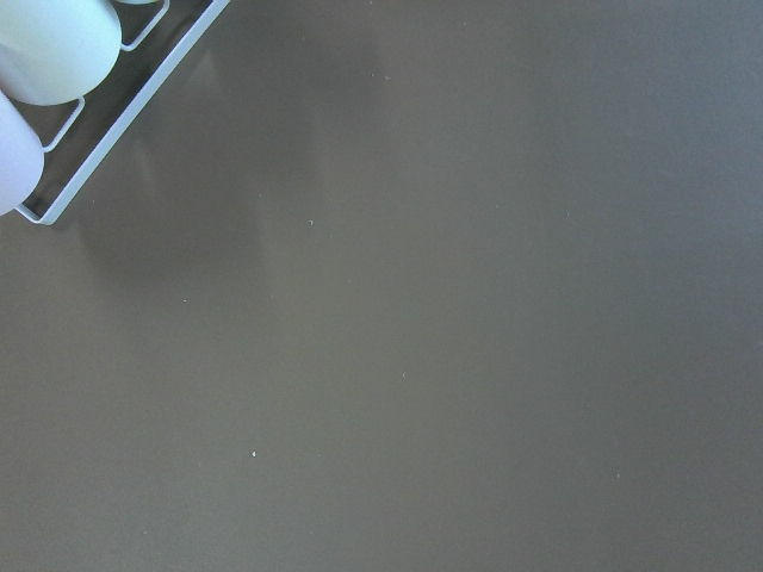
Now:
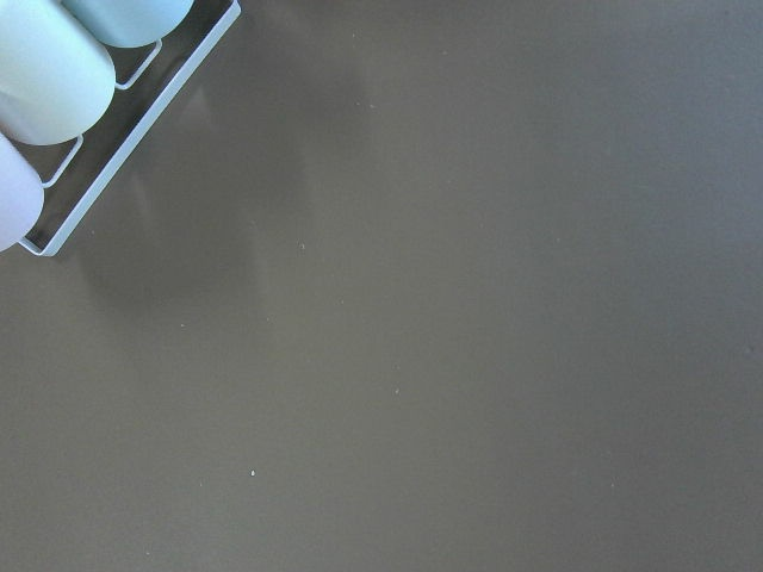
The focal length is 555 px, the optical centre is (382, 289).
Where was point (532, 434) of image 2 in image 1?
[540, 421]
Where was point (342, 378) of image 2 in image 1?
[349, 359]
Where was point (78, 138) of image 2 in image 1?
[79, 100]
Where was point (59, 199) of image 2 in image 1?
[58, 165]
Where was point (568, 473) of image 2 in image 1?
[575, 461]
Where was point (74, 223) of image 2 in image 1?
[74, 190]
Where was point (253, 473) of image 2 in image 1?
[254, 454]
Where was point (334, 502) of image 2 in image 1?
[337, 484]
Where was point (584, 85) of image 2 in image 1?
[608, 63]
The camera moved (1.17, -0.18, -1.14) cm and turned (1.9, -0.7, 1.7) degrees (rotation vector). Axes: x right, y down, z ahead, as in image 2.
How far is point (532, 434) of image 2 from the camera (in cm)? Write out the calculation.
In image 1: (540, 421)
Lens distortion: small
With the camera's turn undone = (540, 421) rotated by (-1.9, 0.7, -1.7) degrees = (553, 436)
Parallax in x = 553 − 532 = 21 px
Pixels from centre = 553 − 382 = 171 px
Depth = (focal length × move right − pixels from centre × move ahead) ÷ parallax = (555 × 1.17 − 171 × (-1.14)) ÷ 21 = (649.35 − (-194.94)) ÷ 21 = 844.29 ÷ 21 = 40.2 cm
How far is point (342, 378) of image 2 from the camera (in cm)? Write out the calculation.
In image 1: (349, 359)
Lens distortion: small
With the camera's turn undone = (349, 359) rotated by (-1.9, 0.7, -1.7) degrees = (358, 379)
Parallax in x = 358 − 342 = 16 px
Pixels from centre = 358 − 382 = -24 px
Depth = (focal length × move right − pixels from centre × move ahead) ÷ parallax = (555 × 1.17 − (-24) × (-1.14)) ÷ 16 = (649.35 − 27.36) ÷ 16 = 621.99 ÷ 16 = 38.9 cm
